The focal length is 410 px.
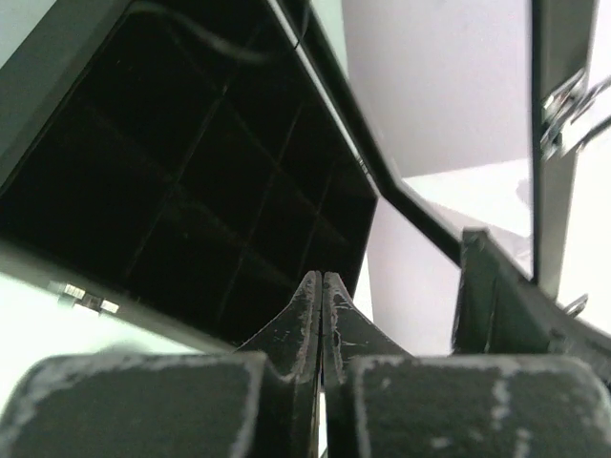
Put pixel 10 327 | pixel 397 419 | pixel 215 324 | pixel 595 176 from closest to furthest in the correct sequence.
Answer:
pixel 397 419
pixel 10 327
pixel 215 324
pixel 595 176

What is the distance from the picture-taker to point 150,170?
0.243m

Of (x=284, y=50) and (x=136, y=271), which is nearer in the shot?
(x=136, y=271)

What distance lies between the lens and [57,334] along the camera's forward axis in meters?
0.256

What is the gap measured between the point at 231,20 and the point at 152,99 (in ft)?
0.303

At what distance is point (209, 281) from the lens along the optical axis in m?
0.292

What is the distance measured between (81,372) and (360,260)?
45.2cm

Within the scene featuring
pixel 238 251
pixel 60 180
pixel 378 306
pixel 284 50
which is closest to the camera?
pixel 60 180

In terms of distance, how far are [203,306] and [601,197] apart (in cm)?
54.5

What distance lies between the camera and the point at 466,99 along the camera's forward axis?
0.580 metres

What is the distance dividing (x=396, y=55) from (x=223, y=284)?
0.468 meters

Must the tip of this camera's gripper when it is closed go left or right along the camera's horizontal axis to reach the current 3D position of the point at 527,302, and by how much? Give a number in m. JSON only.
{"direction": "right", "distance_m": 0.129}

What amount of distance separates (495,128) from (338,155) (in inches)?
11.16

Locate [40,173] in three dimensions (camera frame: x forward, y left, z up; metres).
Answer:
(0.185, 0.116, 0.025)

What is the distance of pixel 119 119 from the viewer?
0.733 feet

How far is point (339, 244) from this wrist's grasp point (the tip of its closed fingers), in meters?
0.300

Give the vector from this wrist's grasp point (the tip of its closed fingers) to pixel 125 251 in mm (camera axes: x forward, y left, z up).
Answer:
(82, 105, 6)

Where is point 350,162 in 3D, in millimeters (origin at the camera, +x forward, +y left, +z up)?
(452, -51, 73)

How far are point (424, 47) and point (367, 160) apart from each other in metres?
0.268

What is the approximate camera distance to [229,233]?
30.6 cm

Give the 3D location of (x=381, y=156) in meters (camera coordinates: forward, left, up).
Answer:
(0.423, -0.079, 0.076)

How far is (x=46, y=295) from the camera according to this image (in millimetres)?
249

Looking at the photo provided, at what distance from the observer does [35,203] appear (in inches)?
7.23

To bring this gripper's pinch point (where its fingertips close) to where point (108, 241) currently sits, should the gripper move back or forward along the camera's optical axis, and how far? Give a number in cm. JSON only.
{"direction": "forward", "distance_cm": 7.1}

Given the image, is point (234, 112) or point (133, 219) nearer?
point (133, 219)

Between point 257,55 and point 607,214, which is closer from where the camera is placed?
point 257,55

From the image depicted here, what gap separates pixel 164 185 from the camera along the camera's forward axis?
251 mm
